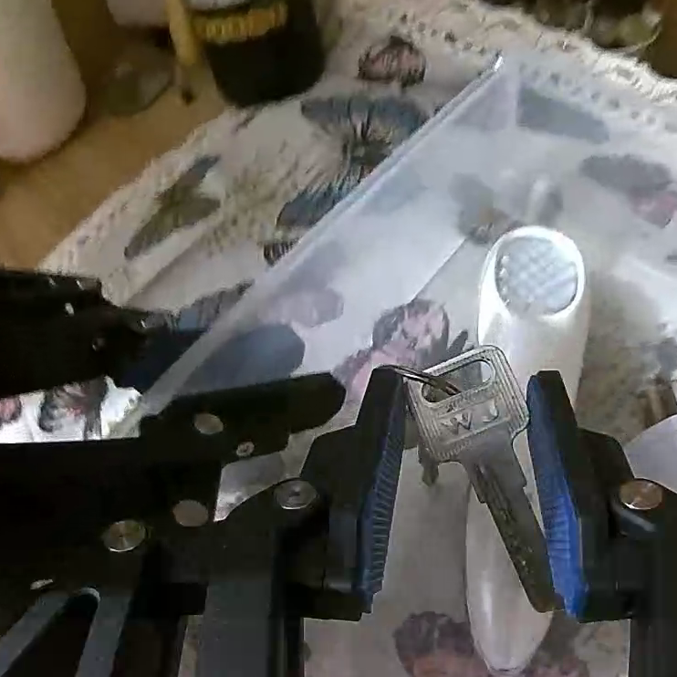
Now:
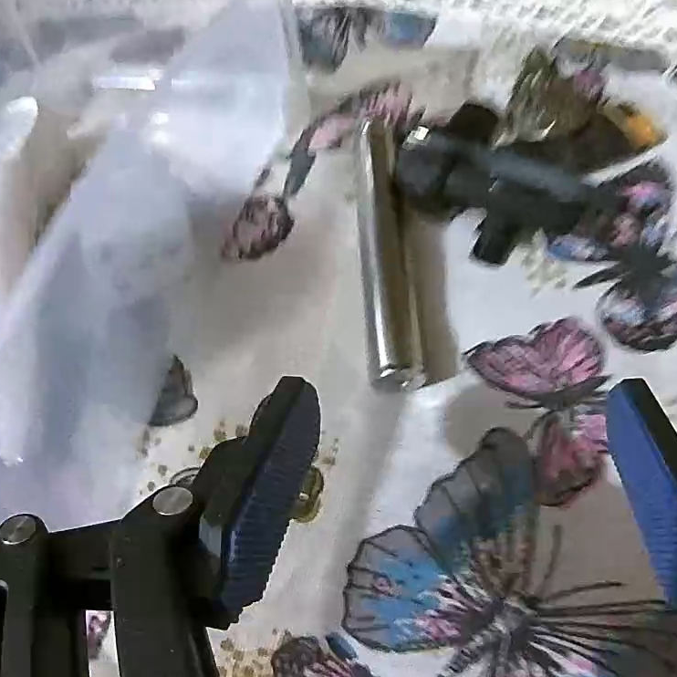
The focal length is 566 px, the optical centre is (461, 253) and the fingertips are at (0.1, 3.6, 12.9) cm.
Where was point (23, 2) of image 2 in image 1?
[527, 81]
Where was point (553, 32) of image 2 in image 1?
out of view
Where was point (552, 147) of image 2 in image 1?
out of view
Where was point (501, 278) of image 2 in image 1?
out of view
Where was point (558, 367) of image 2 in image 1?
out of view
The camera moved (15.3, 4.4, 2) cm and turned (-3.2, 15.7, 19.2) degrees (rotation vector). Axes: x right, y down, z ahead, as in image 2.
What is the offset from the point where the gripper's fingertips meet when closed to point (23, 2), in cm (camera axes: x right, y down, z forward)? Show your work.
Match in image 1: (527, 81)
Lens distortion: too large to triangulate
Depth by eye ≈ 18.3 cm
Right of the camera ≈ -20.4 cm
Down from the camera ≈ -11.7 cm
From the fingertips = (right, down, depth) - fingertips = (-20.4, -11.7, 18.3) - (0.1, 3.6, 12.9) = (-20.5, -15.3, 5.4) cm
Would the fingertips close on that exact spot? no
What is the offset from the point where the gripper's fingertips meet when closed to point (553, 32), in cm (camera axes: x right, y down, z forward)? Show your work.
Match in image 1: out of view, so can't triangulate
Depth by eye ≈ 25.7 cm
Right of the camera ≈ 4.5 cm
Down from the camera ≈ -10.7 cm
From the fingertips = (right, down, depth) - fingertips = (4.5, -10.7, 25.7) - (0.1, 3.6, 12.9) = (4.4, -14.3, 12.8) cm
Would the fingertips close on that exact spot? no
